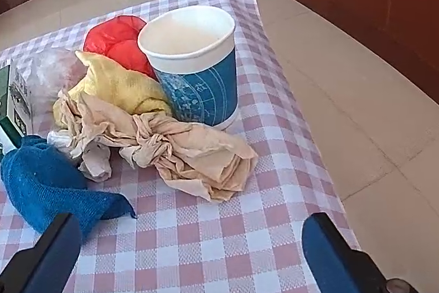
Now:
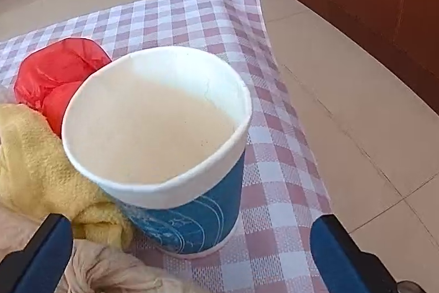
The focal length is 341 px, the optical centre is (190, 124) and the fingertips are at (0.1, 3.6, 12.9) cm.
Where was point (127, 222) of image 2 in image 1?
[169, 107]
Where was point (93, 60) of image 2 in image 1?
[139, 28]
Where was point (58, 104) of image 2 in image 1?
[119, 52]
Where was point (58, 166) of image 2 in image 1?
[125, 77]
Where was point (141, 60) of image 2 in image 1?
[176, 14]
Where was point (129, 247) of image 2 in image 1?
[171, 116]
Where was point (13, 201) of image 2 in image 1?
[99, 95]
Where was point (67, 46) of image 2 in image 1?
[120, 20]
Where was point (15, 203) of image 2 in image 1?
[100, 97]
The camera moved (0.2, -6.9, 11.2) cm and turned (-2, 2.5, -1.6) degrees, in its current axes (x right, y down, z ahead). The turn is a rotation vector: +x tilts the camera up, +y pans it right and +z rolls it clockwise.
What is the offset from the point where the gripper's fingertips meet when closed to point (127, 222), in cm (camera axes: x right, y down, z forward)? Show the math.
In image 1: (169, 107)
Lens distortion: small
With the camera's turn undone = (169, 107) rotated by (2, -2.5, 1.6) degrees = (155, 94)
Shift in y = 94 - 222 = -128 px
Pixels from centre = 94 - 124 = -30 px
Depth = (focal length × move down - pixels from centre × move ahead) / shift = (341 × (-6.9) - (-30) × 11.2) / (-128) = (-2352.9 - (-336)) / (-128) = -2016.9 / (-128) = 15.8 cm
Right of the camera ≈ -3.0 cm
Down from the camera ≈ 4.7 cm
Offset = (right, down, depth) - fingertips = (-3.0, 4.7, 15.8) - (0.1, 3.6, 12.9) = (-3.1, 1.1, 2.9) cm
Between the fingers? no
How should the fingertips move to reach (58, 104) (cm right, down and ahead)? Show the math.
In image 1: (119, 52)
Lens distortion: small
With the camera's turn undone = (119, 52) rotated by (2, -2.5, 1.6) degrees = (105, 36)
Shift in y = 36 - 104 = -68 px
Pixels from centre = 36 - 124 = -88 px
Depth = (focal length × move down - pixels from centre × move ahead) / shift = (341 × (-6.9) - (-88) × 11.2) / (-68) = (-2352.9 - (-985.6)) / (-68) = -1367.3 / (-68) = 20.1 cm
Right of the camera ≈ -8.2 cm
Down from the camera ≈ -1.2 cm
Offset = (right, down, depth) - fingertips = (-8.2, -1.2, 20.1) - (0.1, 3.6, 12.9) = (-8.3, -4.8, 7.2) cm
Between the fingers? no
